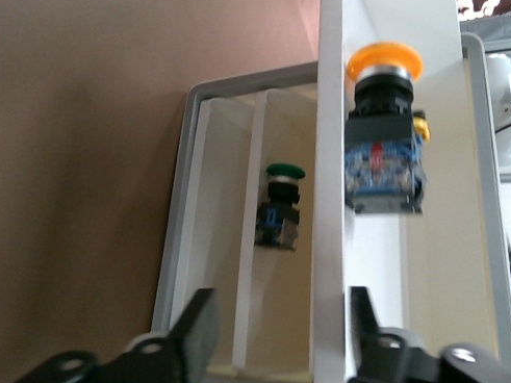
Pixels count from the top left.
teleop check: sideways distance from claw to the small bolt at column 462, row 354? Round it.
Estimate: 5 cm to the right.
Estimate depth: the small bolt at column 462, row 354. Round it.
The small bolt at column 462, row 354 sits about 11 cm away.
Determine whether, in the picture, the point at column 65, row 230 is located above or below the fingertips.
In the picture, the point at column 65, row 230 is above the fingertips.
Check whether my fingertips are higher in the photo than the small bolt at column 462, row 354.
Yes.
